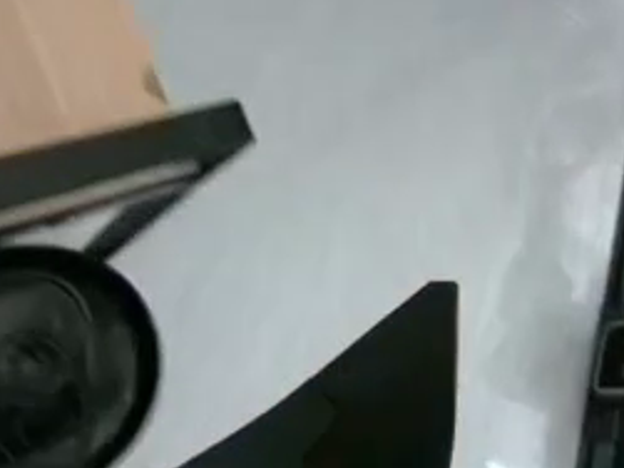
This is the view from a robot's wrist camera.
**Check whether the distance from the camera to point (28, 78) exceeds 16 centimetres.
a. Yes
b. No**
a

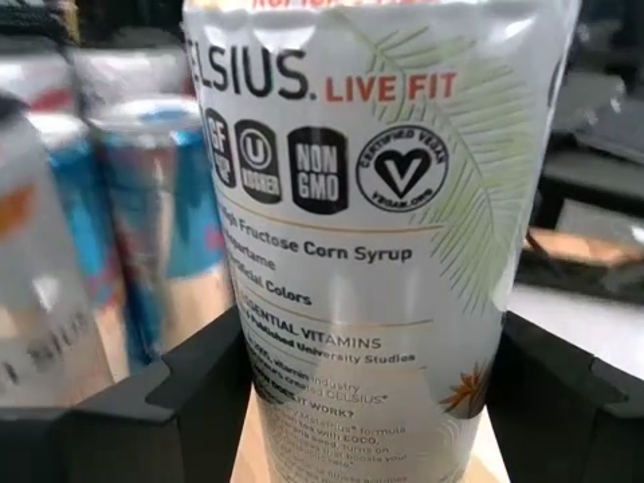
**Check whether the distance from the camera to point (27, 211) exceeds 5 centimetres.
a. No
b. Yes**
b

